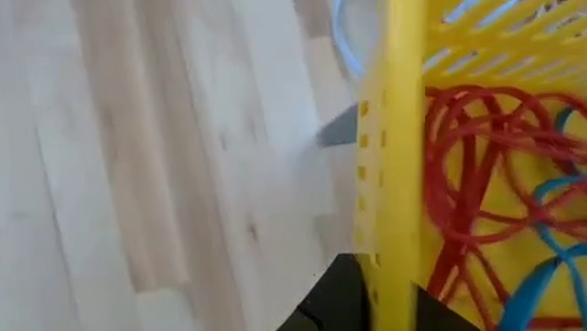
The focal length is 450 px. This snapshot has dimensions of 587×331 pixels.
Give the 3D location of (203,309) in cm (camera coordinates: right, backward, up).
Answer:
(-7.2, -35.8, -11.7)

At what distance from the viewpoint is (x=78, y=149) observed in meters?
0.360

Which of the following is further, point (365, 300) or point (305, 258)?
point (305, 258)

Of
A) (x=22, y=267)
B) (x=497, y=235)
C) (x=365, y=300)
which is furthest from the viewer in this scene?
(x=22, y=267)

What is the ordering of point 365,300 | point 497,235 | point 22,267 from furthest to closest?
point 22,267 → point 497,235 → point 365,300

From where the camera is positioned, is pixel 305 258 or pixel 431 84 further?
pixel 305 258

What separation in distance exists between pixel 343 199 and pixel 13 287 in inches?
10.52

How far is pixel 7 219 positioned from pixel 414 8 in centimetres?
38.0

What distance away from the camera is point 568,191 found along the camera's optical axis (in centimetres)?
11.3

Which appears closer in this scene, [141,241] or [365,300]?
[365,300]

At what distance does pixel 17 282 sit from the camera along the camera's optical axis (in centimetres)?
34.6

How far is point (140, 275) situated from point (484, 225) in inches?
12.00

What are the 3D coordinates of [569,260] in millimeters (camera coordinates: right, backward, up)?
(72, -111, -25)

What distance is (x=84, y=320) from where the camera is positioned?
13.70 inches

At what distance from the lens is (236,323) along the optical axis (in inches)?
14.14

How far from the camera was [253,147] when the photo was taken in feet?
1.227

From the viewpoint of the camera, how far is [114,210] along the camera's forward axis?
358 millimetres

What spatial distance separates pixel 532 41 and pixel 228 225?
11.73 inches

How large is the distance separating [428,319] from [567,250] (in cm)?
6.7

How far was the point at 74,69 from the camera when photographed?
0.366 m

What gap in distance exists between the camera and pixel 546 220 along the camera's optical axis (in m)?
0.112

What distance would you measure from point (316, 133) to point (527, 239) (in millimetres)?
274

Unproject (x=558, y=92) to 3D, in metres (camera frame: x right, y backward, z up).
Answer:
(0.072, -0.118, 0.020)
